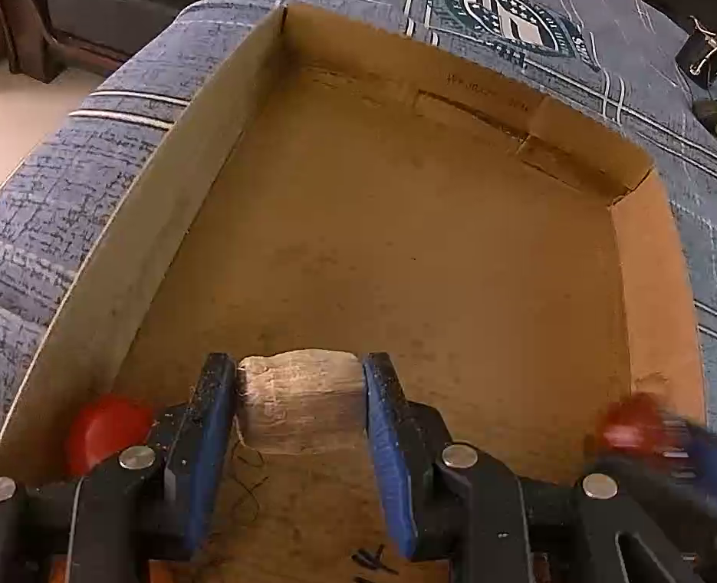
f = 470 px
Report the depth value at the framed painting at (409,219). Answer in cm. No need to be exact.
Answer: Framed painting not visible
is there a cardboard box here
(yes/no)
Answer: Yes
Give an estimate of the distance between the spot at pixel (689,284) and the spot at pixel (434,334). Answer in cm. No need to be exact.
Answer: 12 centimetres
